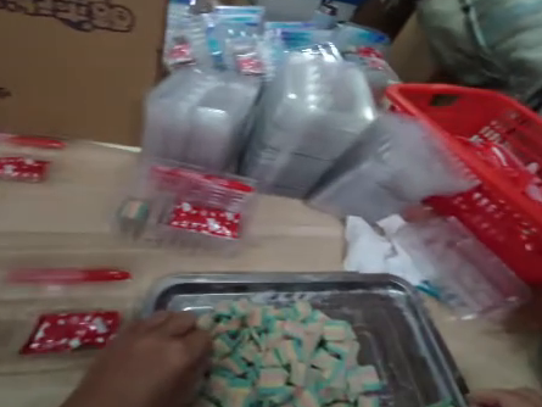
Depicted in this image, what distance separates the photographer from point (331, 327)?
440 millimetres

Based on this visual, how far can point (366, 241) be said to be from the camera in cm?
51.1

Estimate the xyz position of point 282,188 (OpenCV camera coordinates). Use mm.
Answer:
(16, -31, 548)

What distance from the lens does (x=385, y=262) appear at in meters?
0.512

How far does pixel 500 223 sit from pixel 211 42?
1.840 feet

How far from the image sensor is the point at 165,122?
424 millimetres

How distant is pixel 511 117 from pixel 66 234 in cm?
82.2

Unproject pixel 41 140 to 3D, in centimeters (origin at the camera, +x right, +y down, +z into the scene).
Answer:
(-31.7, -11.7, 52.9)

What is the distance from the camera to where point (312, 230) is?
549 mm

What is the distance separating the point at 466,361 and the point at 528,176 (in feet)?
1.358

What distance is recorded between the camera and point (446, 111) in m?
0.689

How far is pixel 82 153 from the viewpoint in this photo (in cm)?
51.6

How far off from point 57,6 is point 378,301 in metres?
0.537

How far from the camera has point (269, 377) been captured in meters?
0.373

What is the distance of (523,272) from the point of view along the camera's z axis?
0.519m

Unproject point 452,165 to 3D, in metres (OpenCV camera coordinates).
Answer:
(0.238, -0.066, 0.500)
